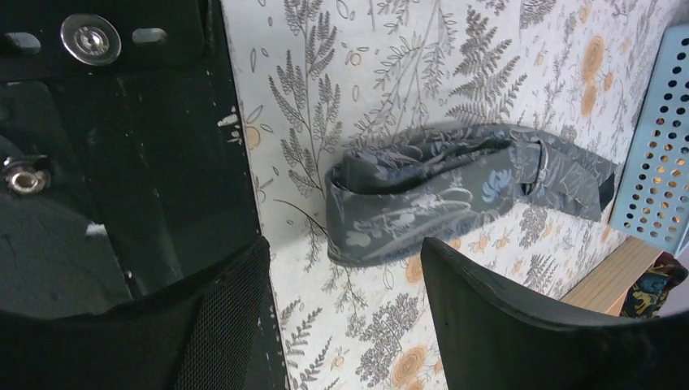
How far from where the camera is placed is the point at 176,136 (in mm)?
139

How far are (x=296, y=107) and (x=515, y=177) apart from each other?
0.135m

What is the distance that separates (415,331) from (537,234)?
0.185 metres

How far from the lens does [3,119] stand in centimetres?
10.7

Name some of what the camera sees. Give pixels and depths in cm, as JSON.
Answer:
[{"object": "black rail", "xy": [123, 162], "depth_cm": 13.0}]

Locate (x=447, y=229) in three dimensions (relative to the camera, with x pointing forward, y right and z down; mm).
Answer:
(187, 53, 16)

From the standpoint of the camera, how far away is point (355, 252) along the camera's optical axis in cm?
17.7

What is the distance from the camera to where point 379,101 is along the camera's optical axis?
19.4 centimetres

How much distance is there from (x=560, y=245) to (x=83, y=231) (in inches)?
18.61

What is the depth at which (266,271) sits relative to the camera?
0.464 feet

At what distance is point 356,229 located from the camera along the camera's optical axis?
16.9cm

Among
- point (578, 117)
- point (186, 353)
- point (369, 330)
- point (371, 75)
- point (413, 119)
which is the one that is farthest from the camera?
point (578, 117)

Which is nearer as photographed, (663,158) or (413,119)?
(413,119)

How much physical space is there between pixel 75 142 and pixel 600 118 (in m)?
0.453

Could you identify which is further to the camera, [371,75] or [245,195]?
[371,75]

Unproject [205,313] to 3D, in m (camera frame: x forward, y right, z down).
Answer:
(0.082, -0.033, 0.027)

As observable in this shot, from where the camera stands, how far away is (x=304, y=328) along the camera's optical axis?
21.9 cm

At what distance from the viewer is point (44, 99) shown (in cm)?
11.1
